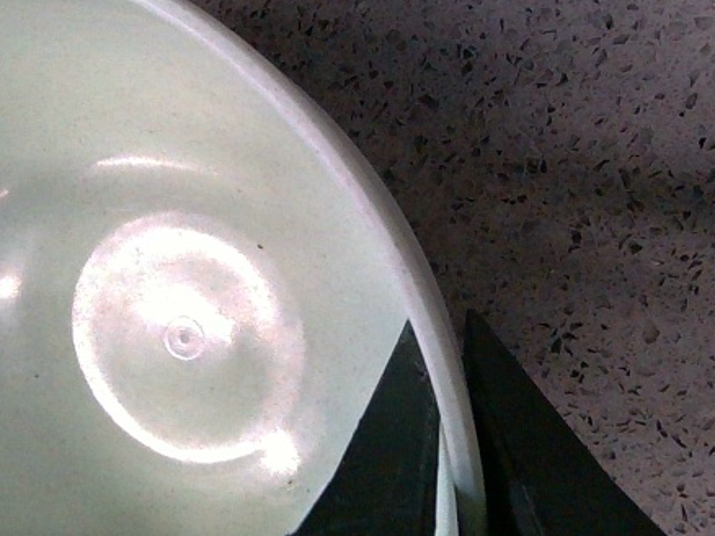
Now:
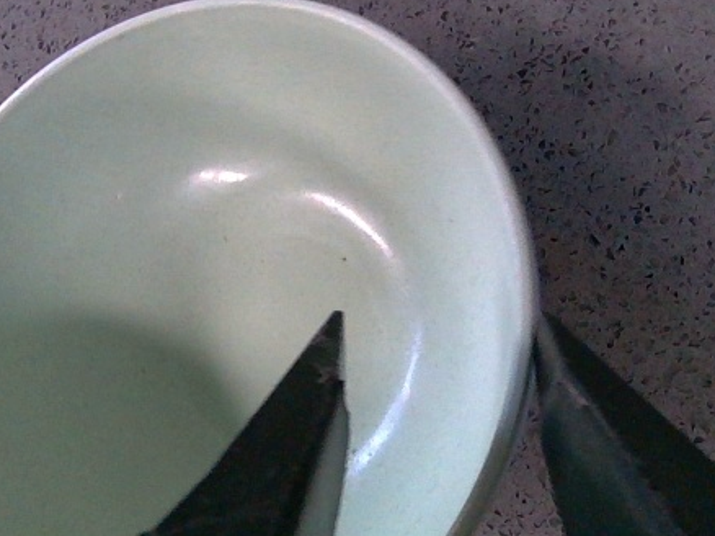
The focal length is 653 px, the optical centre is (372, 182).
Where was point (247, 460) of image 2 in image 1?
on the gripper
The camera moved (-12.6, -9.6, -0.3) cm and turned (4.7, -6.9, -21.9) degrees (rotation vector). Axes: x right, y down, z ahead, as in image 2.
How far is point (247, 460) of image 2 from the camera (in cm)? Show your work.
Same point in image 1: it moves with the camera, so can't triangulate
Depth by eye ≈ 6.8 cm
